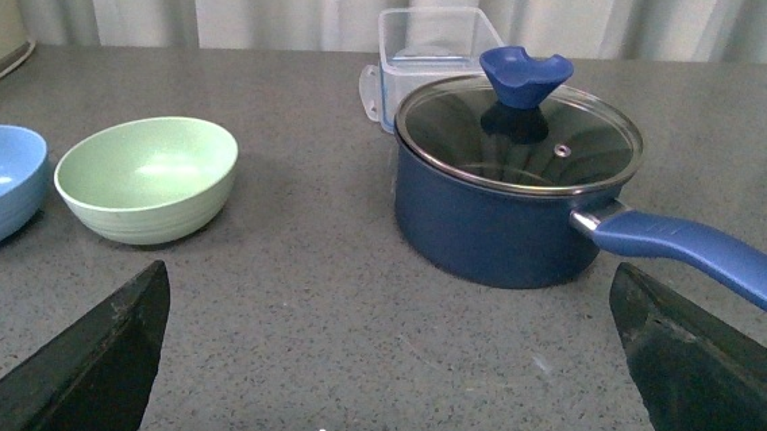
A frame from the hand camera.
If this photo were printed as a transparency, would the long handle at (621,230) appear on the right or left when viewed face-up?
right

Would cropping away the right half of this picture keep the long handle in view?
no

